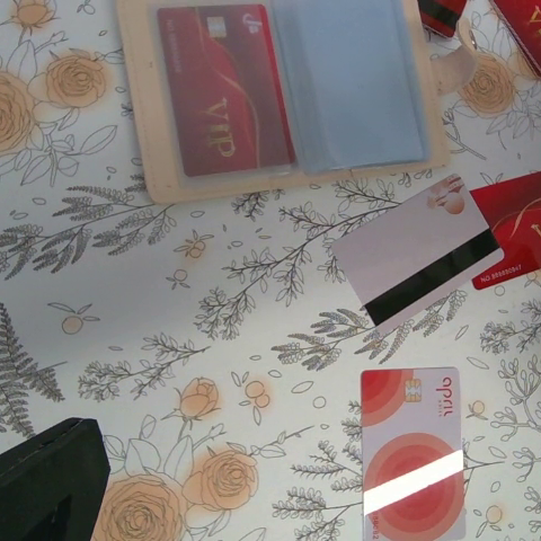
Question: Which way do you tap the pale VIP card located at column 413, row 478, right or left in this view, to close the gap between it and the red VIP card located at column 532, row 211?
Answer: right

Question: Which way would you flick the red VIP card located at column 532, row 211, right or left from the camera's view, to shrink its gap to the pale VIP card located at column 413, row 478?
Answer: left

